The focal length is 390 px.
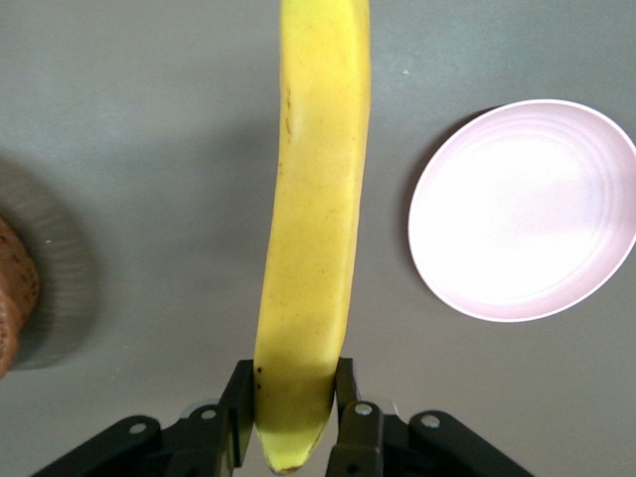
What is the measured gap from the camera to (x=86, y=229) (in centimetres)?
37.4

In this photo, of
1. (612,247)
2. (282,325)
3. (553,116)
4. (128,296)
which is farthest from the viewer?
(128,296)

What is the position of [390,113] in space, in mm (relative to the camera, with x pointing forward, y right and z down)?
(328, 60, -108)

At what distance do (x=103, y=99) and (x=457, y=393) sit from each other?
453mm

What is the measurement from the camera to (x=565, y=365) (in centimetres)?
39.8

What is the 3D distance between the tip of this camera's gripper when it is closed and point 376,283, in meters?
0.225

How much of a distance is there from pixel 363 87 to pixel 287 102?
28 millimetres

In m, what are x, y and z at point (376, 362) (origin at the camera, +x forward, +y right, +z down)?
(0.407, 0.059, 0.129)

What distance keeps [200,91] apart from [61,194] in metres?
0.170

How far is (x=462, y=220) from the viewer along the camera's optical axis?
1.129 feet

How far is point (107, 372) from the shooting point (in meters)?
0.427

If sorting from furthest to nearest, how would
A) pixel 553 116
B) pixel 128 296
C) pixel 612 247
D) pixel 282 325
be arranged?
pixel 128 296 → pixel 612 247 → pixel 553 116 → pixel 282 325

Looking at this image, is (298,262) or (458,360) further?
(458,360)

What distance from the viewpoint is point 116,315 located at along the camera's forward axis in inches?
15.88

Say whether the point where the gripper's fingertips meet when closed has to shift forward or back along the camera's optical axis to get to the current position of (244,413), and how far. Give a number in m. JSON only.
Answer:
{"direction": "back", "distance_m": 0.030}

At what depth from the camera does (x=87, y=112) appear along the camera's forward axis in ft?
1.111

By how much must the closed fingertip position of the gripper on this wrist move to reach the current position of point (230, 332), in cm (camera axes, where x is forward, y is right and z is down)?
(24.0, -8.4, 3.7)

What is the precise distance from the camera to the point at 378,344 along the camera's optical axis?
400 millimetres

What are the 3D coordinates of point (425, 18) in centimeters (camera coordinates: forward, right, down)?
(30.4, 8.4, -17.7)

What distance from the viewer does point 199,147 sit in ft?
1.129

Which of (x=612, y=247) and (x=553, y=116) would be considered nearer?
(x=553, y=116)

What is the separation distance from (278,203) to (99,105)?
0.280m

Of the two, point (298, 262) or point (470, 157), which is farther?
point (470, 157)

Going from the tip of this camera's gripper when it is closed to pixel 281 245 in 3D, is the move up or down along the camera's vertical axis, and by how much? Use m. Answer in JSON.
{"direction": "up", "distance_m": 0.058}

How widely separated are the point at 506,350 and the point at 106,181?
429 mm

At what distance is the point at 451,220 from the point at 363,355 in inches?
6.63

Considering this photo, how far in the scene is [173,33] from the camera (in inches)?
12.41
